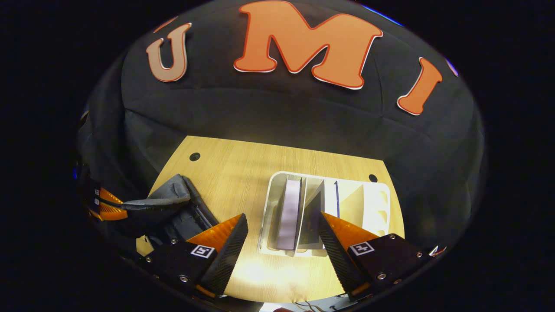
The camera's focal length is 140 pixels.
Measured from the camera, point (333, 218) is 5.1in away.
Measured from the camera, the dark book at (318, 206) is 10.4in away.
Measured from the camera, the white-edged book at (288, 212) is 8.8in away.
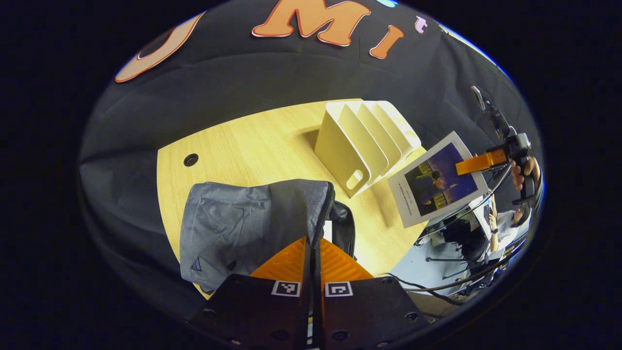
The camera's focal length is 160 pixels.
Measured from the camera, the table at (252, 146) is 19.1in away.
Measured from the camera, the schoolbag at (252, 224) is 13.1in away.
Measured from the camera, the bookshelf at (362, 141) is 16.1in away.
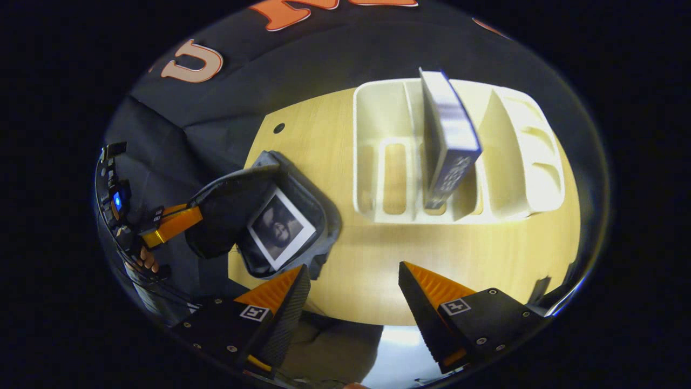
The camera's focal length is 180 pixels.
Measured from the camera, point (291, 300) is 3.3in away.
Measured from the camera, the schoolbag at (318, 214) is 13.9in away.
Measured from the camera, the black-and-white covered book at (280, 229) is 15.1in away.
